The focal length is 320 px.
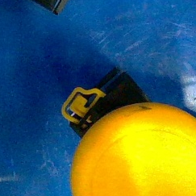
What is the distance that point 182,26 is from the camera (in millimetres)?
144

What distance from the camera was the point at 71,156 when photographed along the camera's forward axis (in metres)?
0.151

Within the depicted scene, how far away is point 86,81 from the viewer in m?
0.146

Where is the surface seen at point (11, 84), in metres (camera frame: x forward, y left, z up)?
(0.144, 0.039, 0.006)

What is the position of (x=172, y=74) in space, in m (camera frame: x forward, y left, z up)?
(0.148, -0.034, 0.011)

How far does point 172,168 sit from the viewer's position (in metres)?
0.079

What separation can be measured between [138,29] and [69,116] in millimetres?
51

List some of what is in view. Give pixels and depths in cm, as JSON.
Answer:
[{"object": "yellow-orange button", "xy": [147, 176], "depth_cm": 7.9}]

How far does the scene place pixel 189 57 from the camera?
0.482 ft

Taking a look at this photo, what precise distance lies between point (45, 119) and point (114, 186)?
0.074 metres

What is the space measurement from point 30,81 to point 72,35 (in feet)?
0.093

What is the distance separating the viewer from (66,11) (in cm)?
14.0

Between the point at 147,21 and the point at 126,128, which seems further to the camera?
the point at 147,21

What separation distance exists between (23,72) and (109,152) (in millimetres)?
79

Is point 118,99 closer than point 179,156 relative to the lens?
No

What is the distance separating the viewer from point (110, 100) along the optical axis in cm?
12.2

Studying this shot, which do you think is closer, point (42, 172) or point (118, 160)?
point (118, 160)

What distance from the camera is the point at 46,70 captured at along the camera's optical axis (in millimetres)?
144
